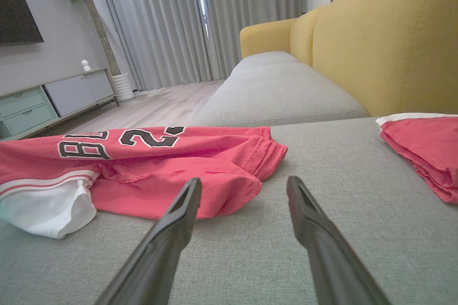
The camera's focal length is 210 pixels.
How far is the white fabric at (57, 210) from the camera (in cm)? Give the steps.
Actual size ≈ 10.7 cm
Endpoints: (7, 221), (92, 204)
Size in pixels = √((92 - 7)² + (221 - 204)²) = 87 px
Distance = focal length · actual size / size in pixels = 210 · 10.7 / 87 = 25.8 cm
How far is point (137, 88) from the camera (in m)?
3.79
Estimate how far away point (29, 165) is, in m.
0.27
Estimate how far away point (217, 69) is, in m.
3.53
